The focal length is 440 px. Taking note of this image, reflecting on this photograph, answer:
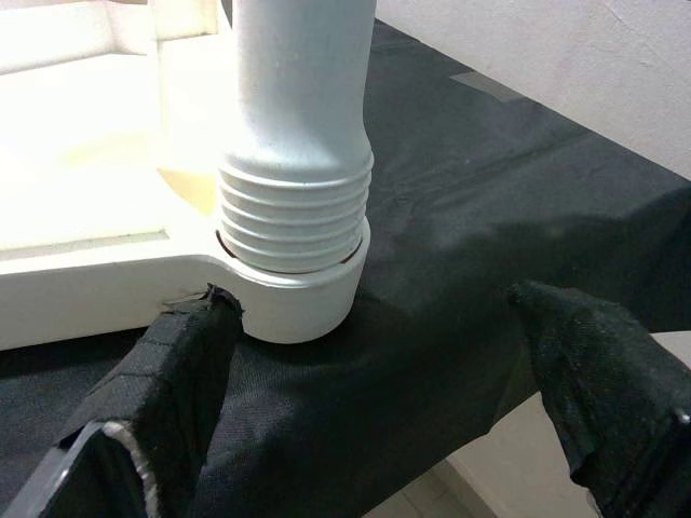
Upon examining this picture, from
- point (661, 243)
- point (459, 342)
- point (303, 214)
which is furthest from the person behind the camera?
point (661, 243)

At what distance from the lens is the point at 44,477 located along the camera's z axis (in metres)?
0.053

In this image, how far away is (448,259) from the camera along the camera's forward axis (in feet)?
0.647

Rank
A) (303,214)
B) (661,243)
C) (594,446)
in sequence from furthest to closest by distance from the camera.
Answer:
(661,243), (303,214), (594,446)

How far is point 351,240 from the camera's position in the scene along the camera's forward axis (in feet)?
0.466

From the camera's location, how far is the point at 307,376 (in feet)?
0.480

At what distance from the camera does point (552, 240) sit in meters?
0.220

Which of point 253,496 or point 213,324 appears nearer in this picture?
point 213,324

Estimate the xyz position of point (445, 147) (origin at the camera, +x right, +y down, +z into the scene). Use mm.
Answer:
(61, -71, 277)

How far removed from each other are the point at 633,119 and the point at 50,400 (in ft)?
1.444

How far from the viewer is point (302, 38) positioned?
0.105 meters

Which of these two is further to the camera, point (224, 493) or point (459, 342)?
point (459, 342)

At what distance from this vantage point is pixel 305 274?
138mm

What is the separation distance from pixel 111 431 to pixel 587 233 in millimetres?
235

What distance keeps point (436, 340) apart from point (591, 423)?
104mm

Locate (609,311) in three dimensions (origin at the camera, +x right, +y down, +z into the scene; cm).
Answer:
(4.6, 0.9, 7.7)

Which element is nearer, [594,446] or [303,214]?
[594,446]

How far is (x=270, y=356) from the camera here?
15.1cm

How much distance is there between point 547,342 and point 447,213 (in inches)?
5.60

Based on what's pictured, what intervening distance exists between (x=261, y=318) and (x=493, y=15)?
420mm

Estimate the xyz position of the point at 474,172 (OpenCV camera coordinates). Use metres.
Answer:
(0.074, -0.052, 0.258)

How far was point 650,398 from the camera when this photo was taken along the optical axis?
6.1 centimetres
